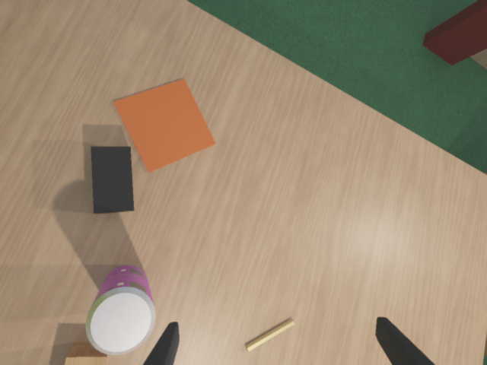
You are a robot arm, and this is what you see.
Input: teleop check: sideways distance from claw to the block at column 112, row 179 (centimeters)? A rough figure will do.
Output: 16 centimeters to the left.
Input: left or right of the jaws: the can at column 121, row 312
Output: Left!
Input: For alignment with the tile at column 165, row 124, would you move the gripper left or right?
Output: It's left for the tile at column 165, row 124.
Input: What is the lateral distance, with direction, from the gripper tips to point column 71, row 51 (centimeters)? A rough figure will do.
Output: Just about 23 centimeters to the left.
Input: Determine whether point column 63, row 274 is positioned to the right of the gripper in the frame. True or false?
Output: false
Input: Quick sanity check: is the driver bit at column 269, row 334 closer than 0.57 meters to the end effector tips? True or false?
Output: true
